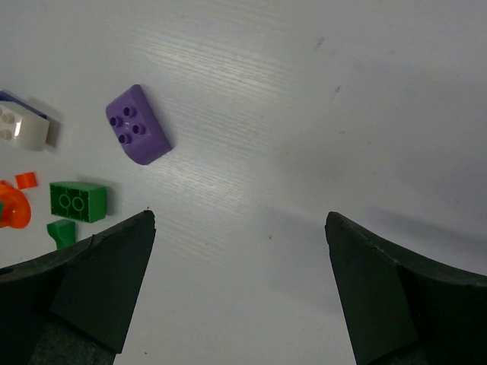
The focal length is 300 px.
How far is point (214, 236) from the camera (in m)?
0.26
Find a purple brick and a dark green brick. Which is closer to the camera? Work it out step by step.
Purple brick: at (136, 134), depth ≈ 24.1 cm
Dark green brick: at (78, 201), depth ≈ 27.8 cm
Depths: 24.1 < 27.8
Closer to the camera: purple brick
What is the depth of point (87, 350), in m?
0.09
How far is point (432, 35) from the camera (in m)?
0.19
